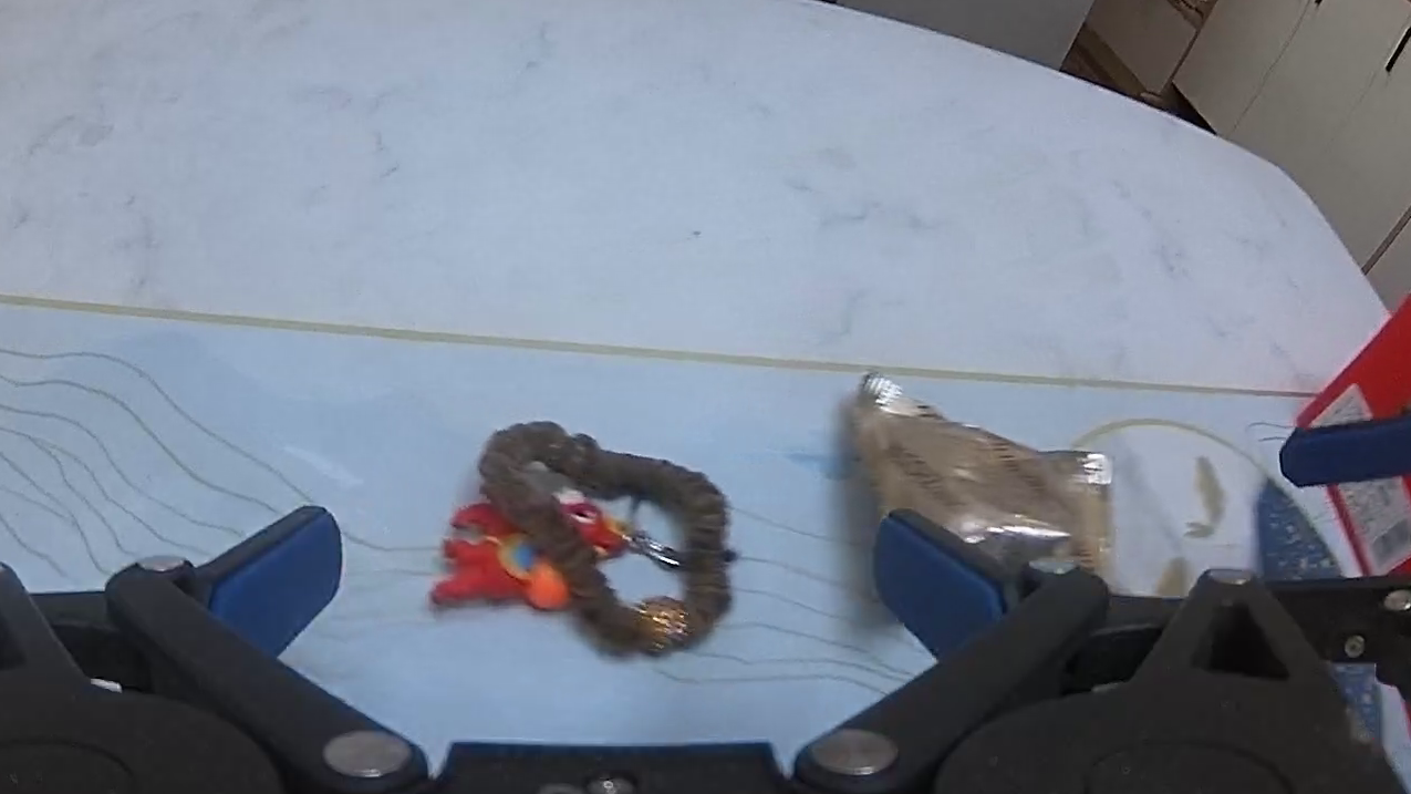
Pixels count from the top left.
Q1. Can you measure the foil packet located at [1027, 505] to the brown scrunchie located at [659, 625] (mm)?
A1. Best guess: 114 millimetres.

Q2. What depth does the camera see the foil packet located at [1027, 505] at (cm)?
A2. That's 22.0 centimetres.

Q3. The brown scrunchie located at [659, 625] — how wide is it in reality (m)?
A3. Maybe 0.074 metres.

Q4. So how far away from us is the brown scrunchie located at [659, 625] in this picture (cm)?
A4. Roughly 21.0 centimetres from the viewpoint.

